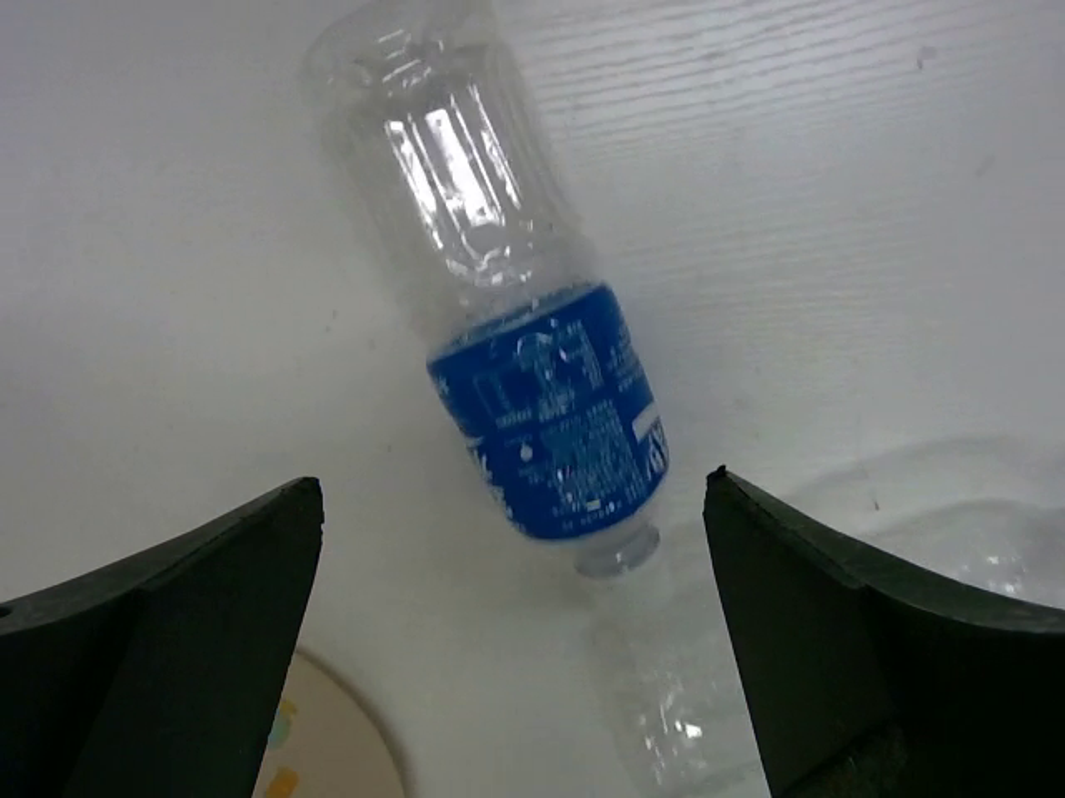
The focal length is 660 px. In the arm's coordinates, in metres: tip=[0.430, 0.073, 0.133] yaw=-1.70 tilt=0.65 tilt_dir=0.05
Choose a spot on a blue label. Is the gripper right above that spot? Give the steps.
Blue label: pixel (544, 391)
Spot straight below the gripper: (540, 431)
Offset right in the image: about 0.001 m
Offset up in the image: about 0.012 m
Image right, in the arm's axes = (cos(yaw), sin(yaw)) = (cos(-1.70), sin(-1.70)) = (-0.129, -0.992)
Image up, in the arm's axes = (-sin(yaw), cos(yaw)) = (0.992, -0.129)
Move = offset right * image right + offset up * image up = 0.001 * (-0.129, -0.992) + 0.012 * (0.992, -0.129) = (0.012, -0.003) m
Target = tip + move = (0.430, 0.073) + (0.012, -0.003) = (0.442, 0.070) m
Distance to move = sqrt(0.012^2 + (-0.003)^2) = 0.012 m
Lined up (within 0.02 m)? 0.012 < 0.02, so yes
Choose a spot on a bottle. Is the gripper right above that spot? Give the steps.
Bottle: pixel (411, 82)
Spot straight below the gripper: (540, 431)
Offset right in the image: about -0.052 m
Offset up in the image: about 0.111 m
Image right, in the arm's axes = (cos(yaw), sin(yaw)) = (cos(-1.70), sin(-1.70)) = (-0.129, -0.992)
Image up, in the arm's axes = (-sin(yaw), cos(yaw)) = (0.992, -0.129)
Move = offset right * image right + offset up * image up = -0.052 * (-0.129, -0.992) + 0.111 * (0.992, -0.129) = (0.117, 0.037) m
Target = tip + move = (0.430, 0.073) + (0.117, 0.037) = (0.547, 0.110) m
Distance to move = sqrt(0.117^2 + 0.037^2) = 0.123 m
Lined up (within 0.02 m)? 0.123 >= 0.02, so no
